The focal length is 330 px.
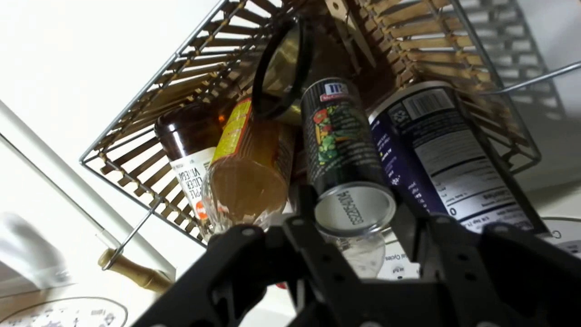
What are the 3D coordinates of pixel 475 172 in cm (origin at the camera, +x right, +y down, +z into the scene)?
(13.0, 0.5, 23.7)

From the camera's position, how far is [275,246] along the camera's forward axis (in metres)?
0.118

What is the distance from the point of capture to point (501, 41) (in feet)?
1.044

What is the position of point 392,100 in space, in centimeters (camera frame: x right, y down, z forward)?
(8.4, -5.6, 28.1)

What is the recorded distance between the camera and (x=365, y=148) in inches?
6.70

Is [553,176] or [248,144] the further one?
[553,176]

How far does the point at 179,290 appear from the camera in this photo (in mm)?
90

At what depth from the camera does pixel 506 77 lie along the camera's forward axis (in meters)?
0.340

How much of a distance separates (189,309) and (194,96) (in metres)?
0.313

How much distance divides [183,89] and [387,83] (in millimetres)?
205

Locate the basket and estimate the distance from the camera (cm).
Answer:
(422, 41), 26.6 cm

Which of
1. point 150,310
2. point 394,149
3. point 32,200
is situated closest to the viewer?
point 150,310

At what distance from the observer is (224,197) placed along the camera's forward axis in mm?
279

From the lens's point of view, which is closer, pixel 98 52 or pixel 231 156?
pixel 231 156

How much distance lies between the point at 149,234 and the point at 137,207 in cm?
6.2

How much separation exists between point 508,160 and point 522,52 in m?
0.111

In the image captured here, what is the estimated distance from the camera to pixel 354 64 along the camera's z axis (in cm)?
32.6

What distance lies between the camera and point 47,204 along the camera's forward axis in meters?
0.512
